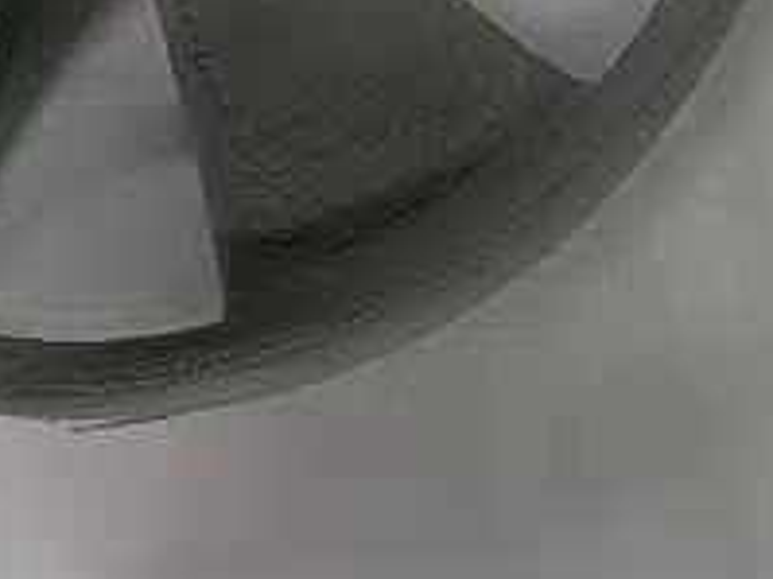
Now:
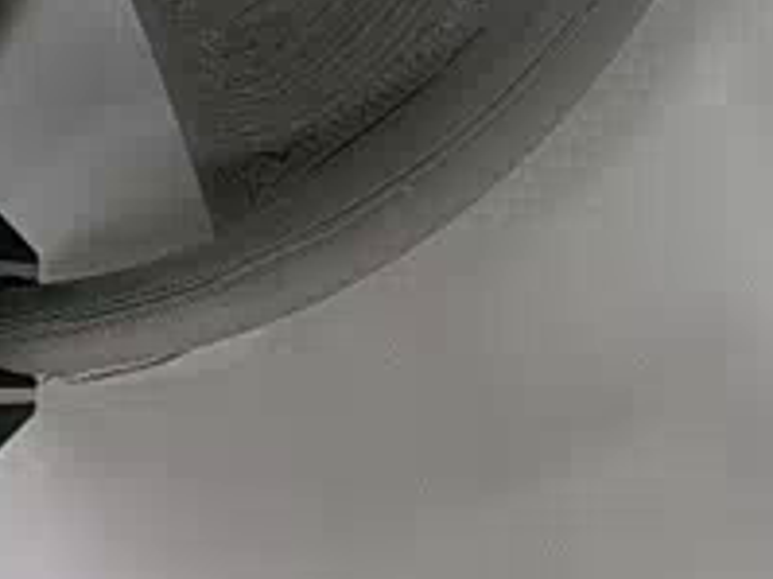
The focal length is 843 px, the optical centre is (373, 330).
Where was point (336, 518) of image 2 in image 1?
[316, 530]
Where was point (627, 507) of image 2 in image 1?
[581, 537]
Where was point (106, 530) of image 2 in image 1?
[107, 527]
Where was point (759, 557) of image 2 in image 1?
out of view
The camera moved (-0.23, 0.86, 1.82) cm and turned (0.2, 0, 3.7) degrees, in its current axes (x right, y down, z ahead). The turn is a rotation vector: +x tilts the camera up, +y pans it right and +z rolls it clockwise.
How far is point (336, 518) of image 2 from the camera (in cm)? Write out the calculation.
Match in image 1: (316, 530)
Lens distortion: small
Corrected for the turn = (316, 530) rotated by (-0.2, 0, -3.7) degrees = (329, 536)
Disparity in y = 536 - 518 = 18 px
Pixels from centre = 536 - 330 = 206 px
Depth = (focal length * move down - pixels from centre * move ahead) / disparity = (843 * 0.86 - 206 * 1.82) / 18 = (724.98 - 374.92) / 18 = 350.06 / 18 = 19.4 cm
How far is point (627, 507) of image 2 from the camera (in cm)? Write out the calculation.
Match in image 1: (581, 537)
Lens distortion: small
Corrected for the turn = (581, 537) rotated by (-0.2, 0, -3.7) degrees = (594, 526)
Disparity in x = 594 - 627 = -33 px
Pixels from centre = 594 - 373 = 221 px
Depth = (focal length * move right - pixels from centre * move ahead) / disparity = (843 * (-0.23) - 221 * 1.82) / (-33) = (-193.89 - 402.22) / (-33) = -596.11 / (-33) = 18.1 cm
